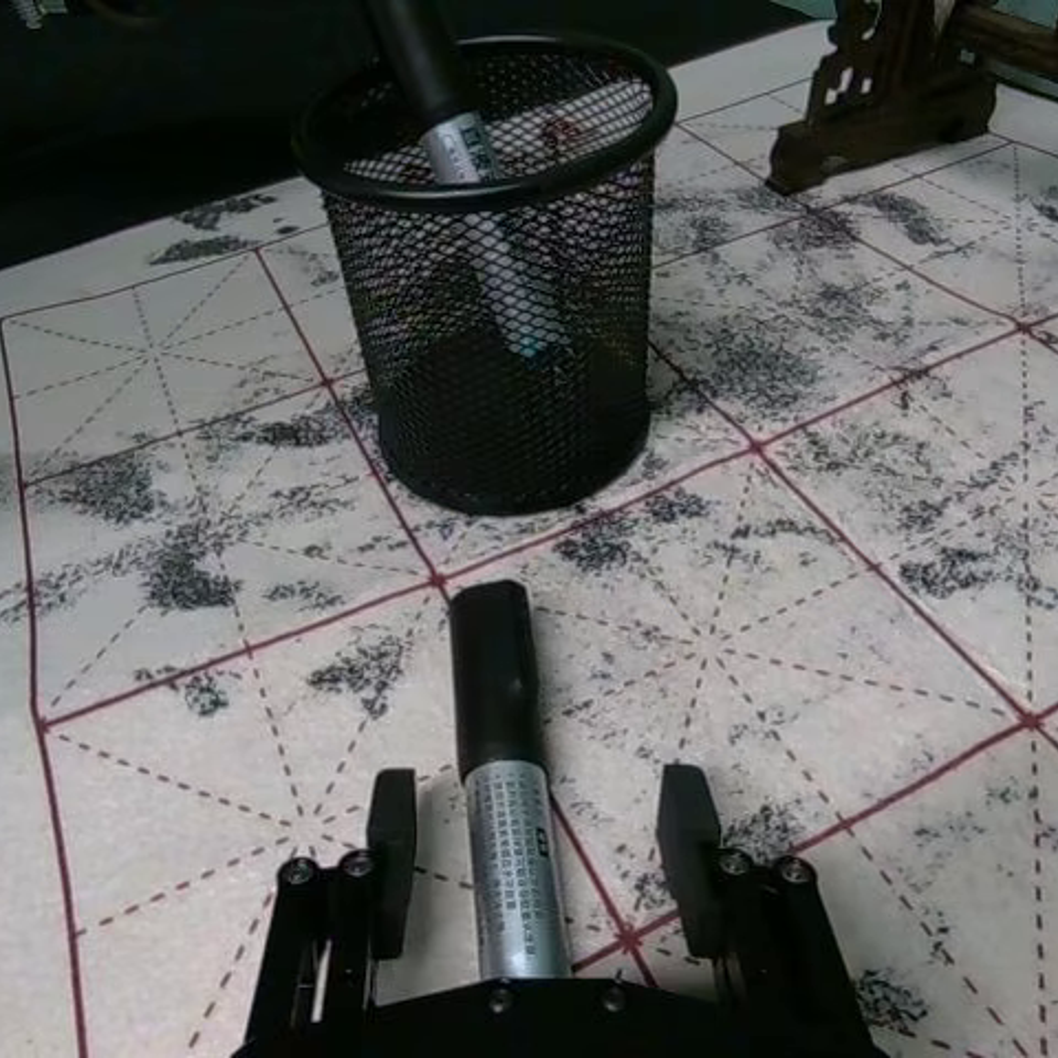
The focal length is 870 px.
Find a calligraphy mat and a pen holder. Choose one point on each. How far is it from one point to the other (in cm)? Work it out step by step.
Calligraphy mat: at (944, 486), depth ≈ 23.4 cm
Pen holder: at (527, 375), depth ≈ 21.2 cm
Difference in the image plane ≈ 11.7 cm
Depth difference = 23.4 - 21.2 = 2.2 cm
Distance = √(difference in the image plane² + depth difference²) = √(11.7² + 2.2²) = 11.9 cm
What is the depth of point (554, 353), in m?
0.209
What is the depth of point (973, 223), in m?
0.317
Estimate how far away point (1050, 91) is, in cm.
37.7
